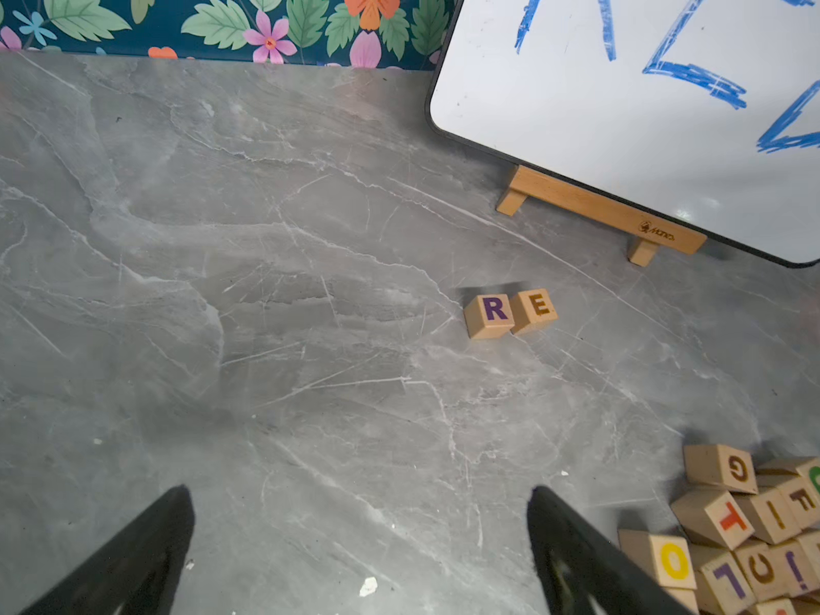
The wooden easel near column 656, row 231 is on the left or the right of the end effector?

I'm going with right.

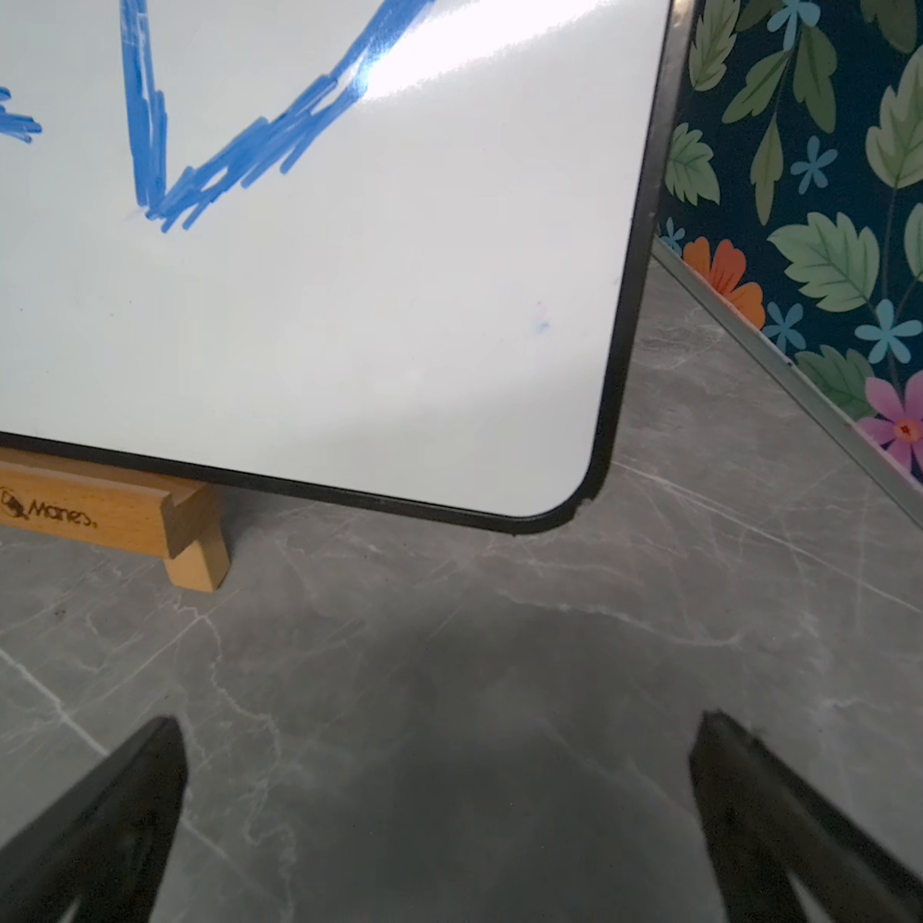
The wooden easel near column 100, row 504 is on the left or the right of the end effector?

I'm going with left.

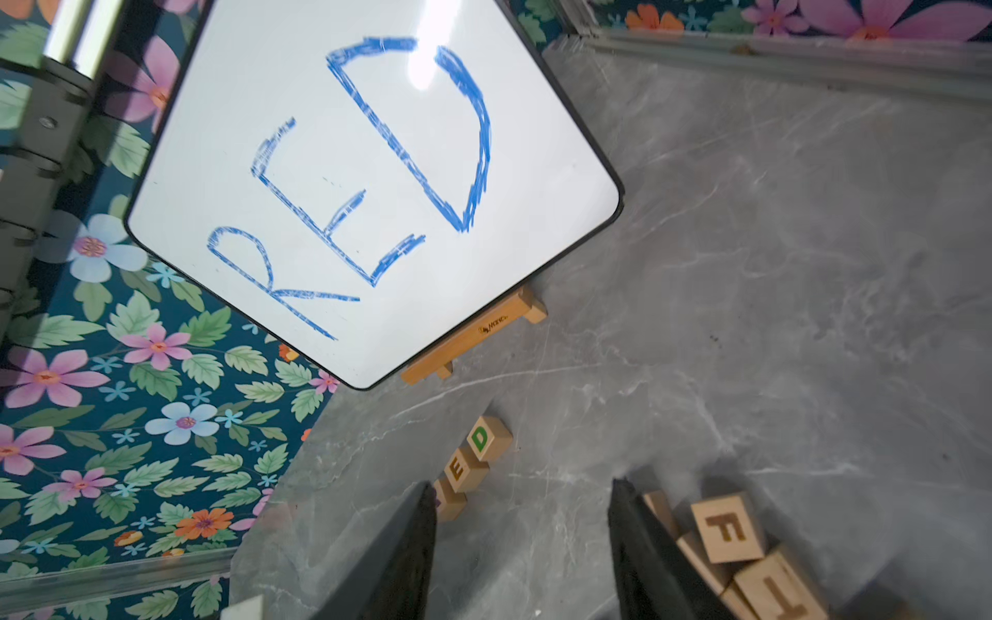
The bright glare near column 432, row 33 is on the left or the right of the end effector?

I'm going with left.

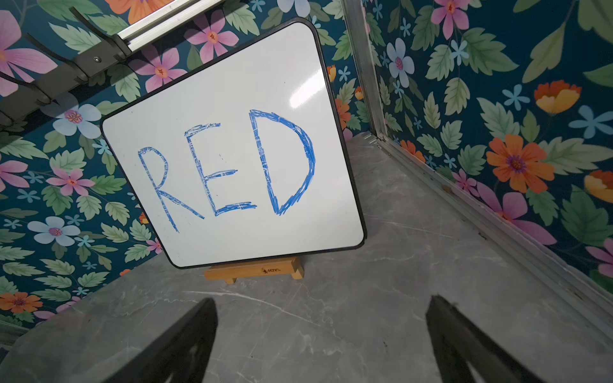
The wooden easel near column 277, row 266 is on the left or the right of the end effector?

I'm going with left.

